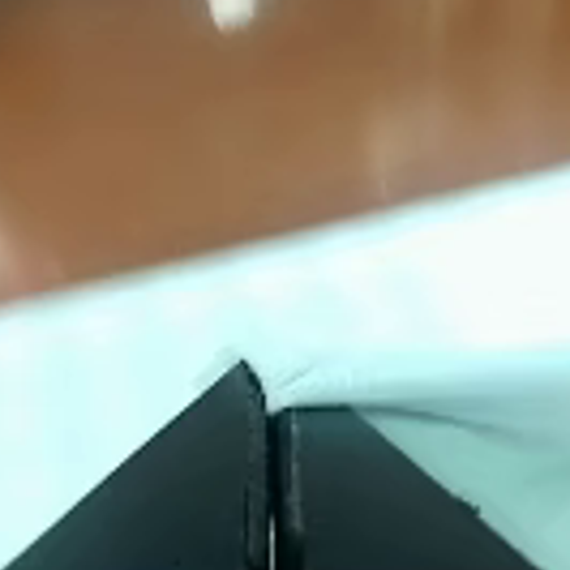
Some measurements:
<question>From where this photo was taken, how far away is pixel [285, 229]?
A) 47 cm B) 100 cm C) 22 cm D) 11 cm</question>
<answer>B</answer>
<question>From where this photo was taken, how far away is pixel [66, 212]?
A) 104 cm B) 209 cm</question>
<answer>A</answer>
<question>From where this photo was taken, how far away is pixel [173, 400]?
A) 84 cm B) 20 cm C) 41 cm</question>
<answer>A</answer>
